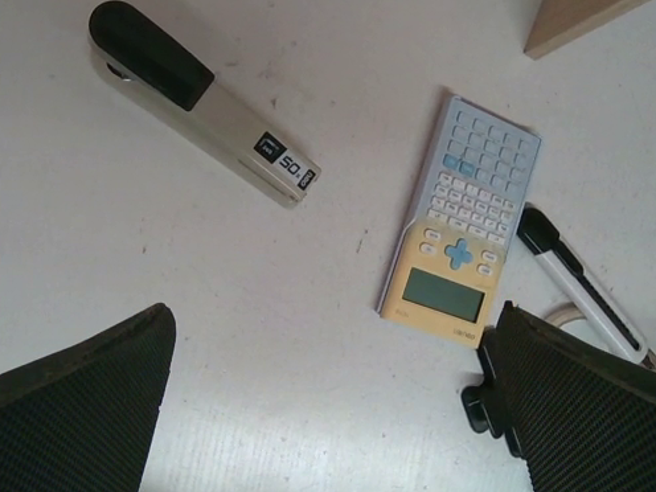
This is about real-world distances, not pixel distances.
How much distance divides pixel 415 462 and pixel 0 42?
0.37m

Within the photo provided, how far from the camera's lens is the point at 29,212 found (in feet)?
1.00

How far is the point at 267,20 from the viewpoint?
33.8 cm

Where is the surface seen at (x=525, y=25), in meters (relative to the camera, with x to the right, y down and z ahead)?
(0.149, -0.166, 0.387)

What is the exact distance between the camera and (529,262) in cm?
38.9

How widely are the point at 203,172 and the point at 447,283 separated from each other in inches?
7.01

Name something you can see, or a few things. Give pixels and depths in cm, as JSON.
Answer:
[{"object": "utility knife", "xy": [585, 295], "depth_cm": 38.0}, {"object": "calculator", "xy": [459, 241], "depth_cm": 35.6}, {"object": "stapler", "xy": [201, 110], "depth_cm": 28.3}]

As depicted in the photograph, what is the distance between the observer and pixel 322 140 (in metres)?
0.35

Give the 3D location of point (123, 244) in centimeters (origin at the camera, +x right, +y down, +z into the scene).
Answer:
(-12.3, -0.1, 31.7)

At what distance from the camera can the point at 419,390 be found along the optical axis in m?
0.37

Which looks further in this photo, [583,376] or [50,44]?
[50,44]

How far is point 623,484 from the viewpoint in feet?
0.27

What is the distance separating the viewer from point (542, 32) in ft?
1.22

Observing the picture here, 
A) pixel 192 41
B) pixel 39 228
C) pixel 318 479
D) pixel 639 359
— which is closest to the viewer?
pixel 39 228

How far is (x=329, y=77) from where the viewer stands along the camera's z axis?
349 millimetres

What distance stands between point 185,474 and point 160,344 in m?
0.23

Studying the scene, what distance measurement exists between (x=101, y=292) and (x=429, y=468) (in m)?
0.25

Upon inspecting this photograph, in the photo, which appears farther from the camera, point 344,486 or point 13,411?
point 344,486
